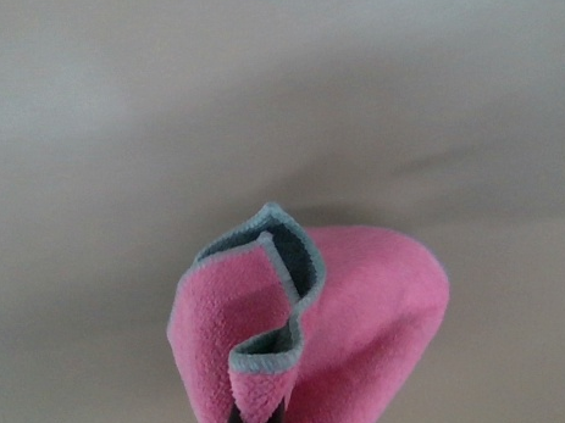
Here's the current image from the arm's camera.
<question>Estimate how far from the lens the surface at (173, 318) is.
A) 27.5 centimetres
B) 43.4 centimetres
C) 17.5 centimetres</question>
<answer>C</answer>
<question>Estimate how far from the lens the cloth at (367, 316) is.
A) 20.3 centimetres
B) 33.6 centimetres
C) 55.6 centimetres
D) 12.3 centimetres</question>
<answer>A</answer>
<question>Estimate how far from the lens the surface at (125, 293) is.
A) 46.9 centimetres
B) 29.1 centimetres</question>
<answer>A</answer>
